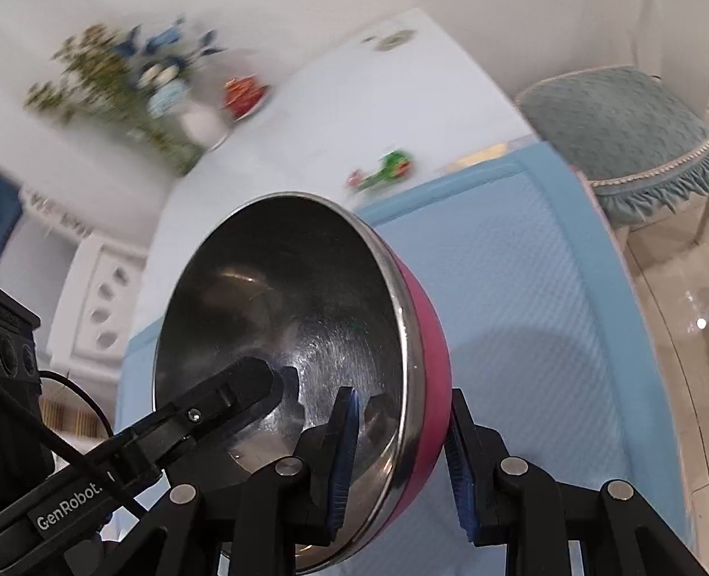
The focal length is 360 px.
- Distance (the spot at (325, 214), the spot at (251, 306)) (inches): 2.3
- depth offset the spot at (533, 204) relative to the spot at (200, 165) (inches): -21.6
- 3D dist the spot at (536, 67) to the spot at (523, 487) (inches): 39.9
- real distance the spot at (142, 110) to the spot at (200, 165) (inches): 8.9
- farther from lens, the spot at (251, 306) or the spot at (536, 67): spot at (536, 67)
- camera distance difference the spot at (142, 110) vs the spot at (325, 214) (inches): 22.9
